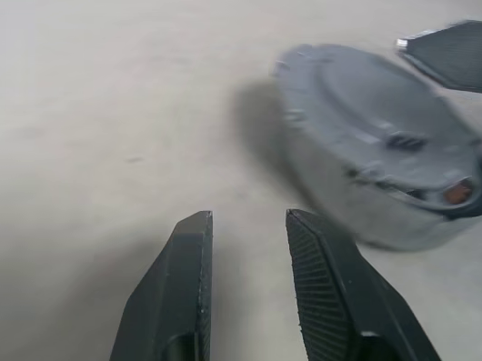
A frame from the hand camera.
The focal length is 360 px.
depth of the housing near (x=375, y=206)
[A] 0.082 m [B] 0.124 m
B

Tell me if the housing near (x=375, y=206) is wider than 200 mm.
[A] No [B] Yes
A

